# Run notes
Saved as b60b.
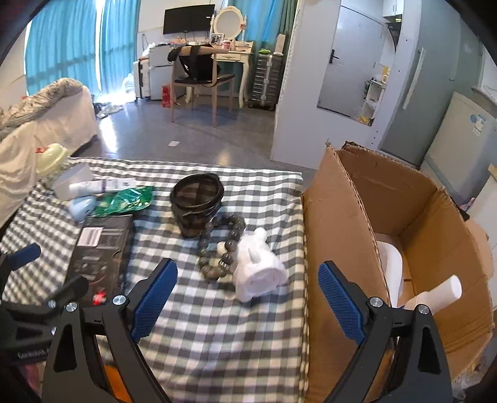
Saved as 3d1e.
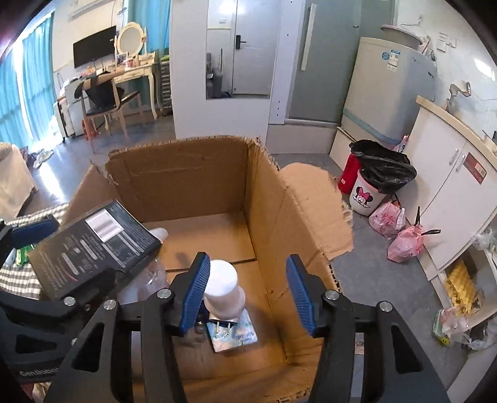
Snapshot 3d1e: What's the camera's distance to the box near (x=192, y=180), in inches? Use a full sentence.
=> From where the picture was taken, the box near (x=192, y=180) is about 11.3 inches away.
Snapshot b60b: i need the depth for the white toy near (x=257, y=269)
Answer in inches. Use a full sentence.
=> The distance between the camera and the white toy near (x=257, y=269) comes out to 5.8 inches.
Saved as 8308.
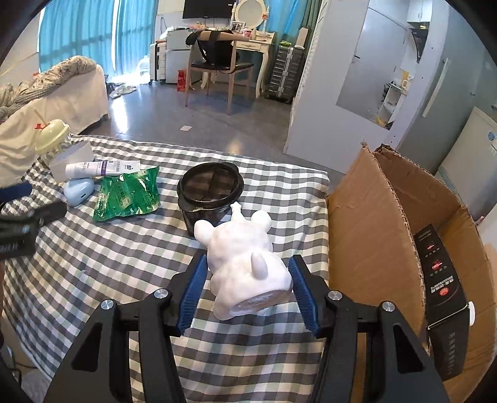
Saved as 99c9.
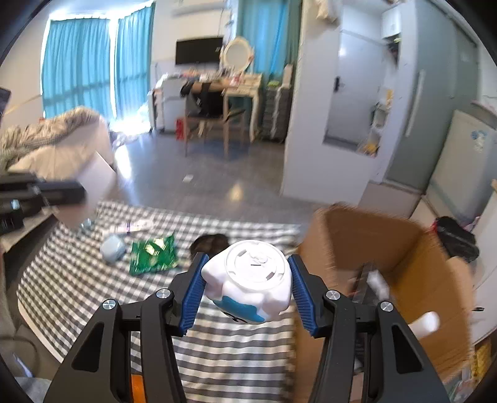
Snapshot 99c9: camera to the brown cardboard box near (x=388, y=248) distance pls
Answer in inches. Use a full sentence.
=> Along the camera's viewing axis, the brown cardboard box near (x=388, y=248) is 11.6 inches out.
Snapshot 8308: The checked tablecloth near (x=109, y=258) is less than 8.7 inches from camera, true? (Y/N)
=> Y
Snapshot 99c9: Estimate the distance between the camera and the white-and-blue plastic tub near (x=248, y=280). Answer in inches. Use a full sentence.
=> The camera sees the white-and-blue plastic tub near (x=248, y=280) at a depth of 3.5 inches.
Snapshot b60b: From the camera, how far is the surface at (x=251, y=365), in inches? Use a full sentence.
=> In camera coordinates, the surface at (x=251, y=365) has a depth of 5.0 inches.
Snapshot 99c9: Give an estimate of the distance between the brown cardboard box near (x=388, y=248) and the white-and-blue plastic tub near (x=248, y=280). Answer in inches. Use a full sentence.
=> The brown cardboard box near (x=388, y=248) and the white-and-blue plastic tub near (x=248, y=280) are 13.5 inches apart.
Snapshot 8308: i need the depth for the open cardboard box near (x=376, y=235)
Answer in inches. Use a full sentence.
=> From the look of it, the open cardboard box near (x=376, y=235) is 4.9 inches from the camera.
